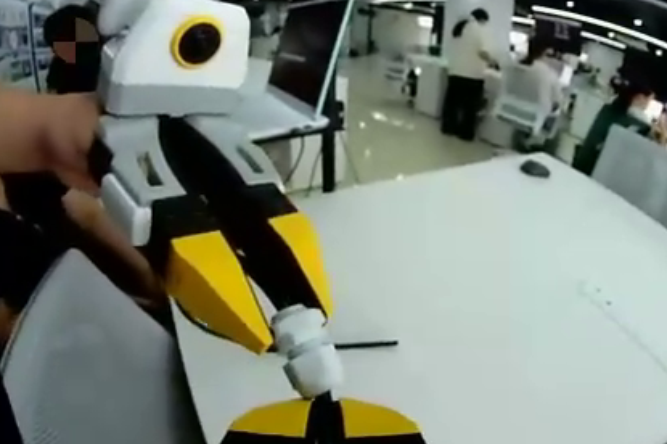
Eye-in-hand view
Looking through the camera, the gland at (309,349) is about 10.9 centimeters away.
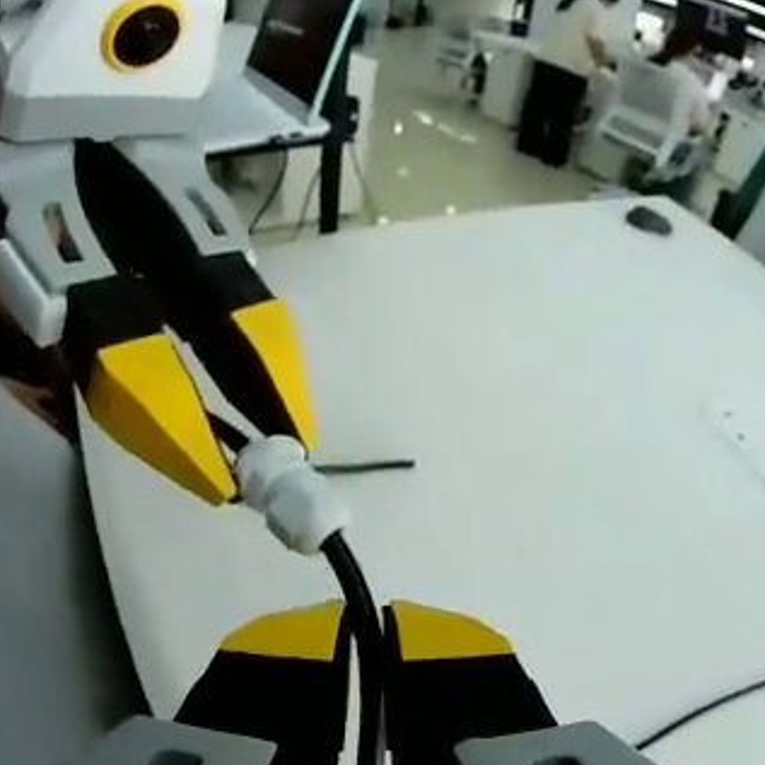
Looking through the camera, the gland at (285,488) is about 11.4 centimeters away.
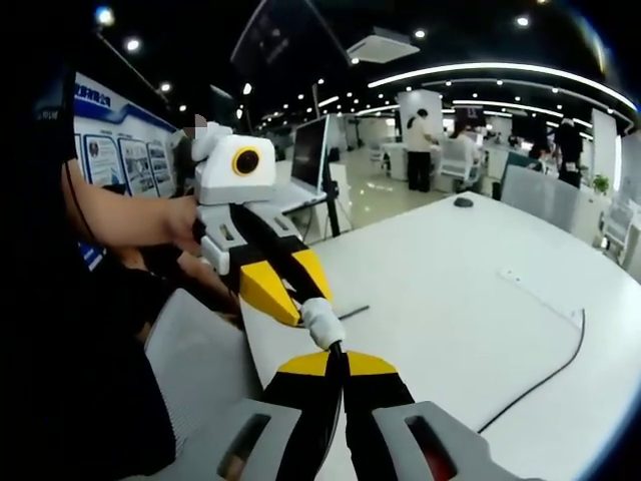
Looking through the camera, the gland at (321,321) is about 11.6 centimeters away.
